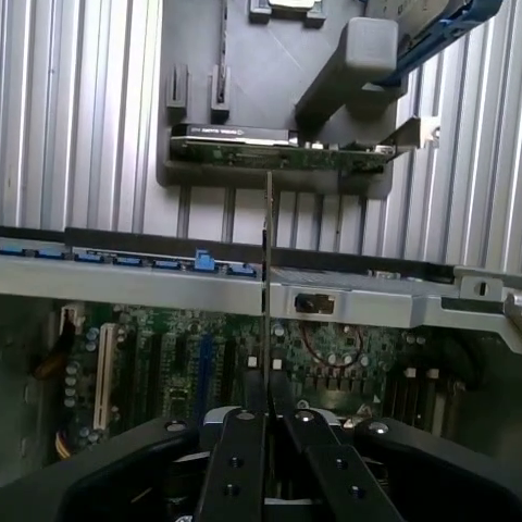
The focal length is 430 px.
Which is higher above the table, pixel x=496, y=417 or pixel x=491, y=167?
Pixel x=496, y=417
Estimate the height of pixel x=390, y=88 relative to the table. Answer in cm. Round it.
4 cm
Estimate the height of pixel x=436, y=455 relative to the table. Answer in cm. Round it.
29 cm
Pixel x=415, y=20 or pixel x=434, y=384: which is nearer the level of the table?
Pixel x=434, y=384
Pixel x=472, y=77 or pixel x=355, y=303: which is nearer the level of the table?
Pixel x=472, y=77
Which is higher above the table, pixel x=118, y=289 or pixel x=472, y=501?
Pixel x=472, y=501
